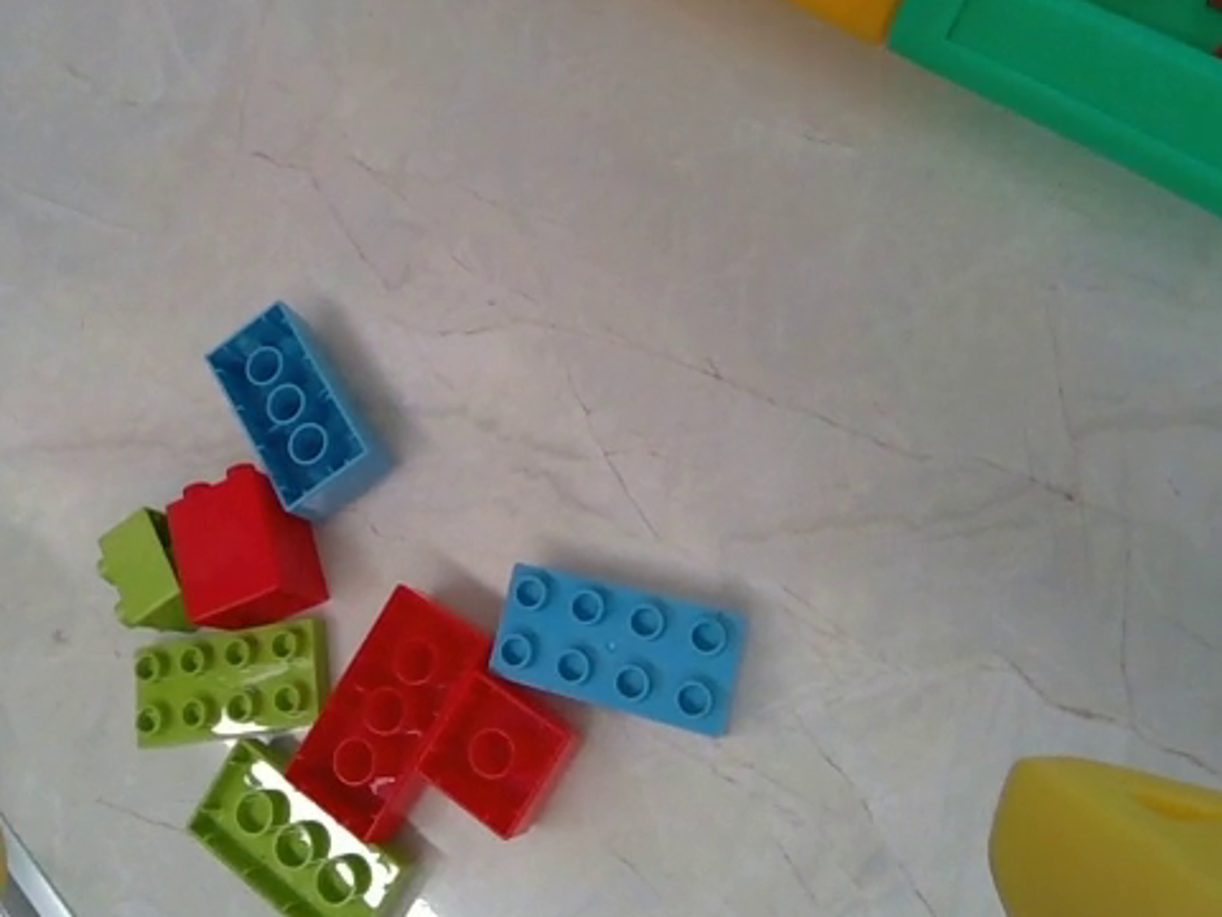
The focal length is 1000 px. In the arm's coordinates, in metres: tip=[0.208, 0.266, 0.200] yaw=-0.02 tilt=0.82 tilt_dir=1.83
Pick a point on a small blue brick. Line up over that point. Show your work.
Small blue brick: at (609, 645)
Going straight down, the gripper lands at: (693, 784)
Error right in the image ≈ -0.017 m
Error up in the image ≈ 0.036 m
Image right, in the arm's axes = (cos(yaw), sin(yaw)) = (cos(-0.02), sin(-0.02)) = (1.000, -0.020)
Image up, in the arm's axes = (-sin(yaw), cos(yaw)) = (0.020, 1.000)
Move = error right · image right + error up · image up = -0.017 · (1.000, -0.020) + 0.036 · (0.020, 1.000) = (-0.016, 0.036) m
New position = tip + move = (0.208, 0.266) + (-0.016, 0.036) = (0.192, 0.302) m
Length of the move = √((-0.016)² + 0.036²) = 0.039 m
Lined up before the move (within 0.02 m)? 0.039 ≥ 0.02, so no
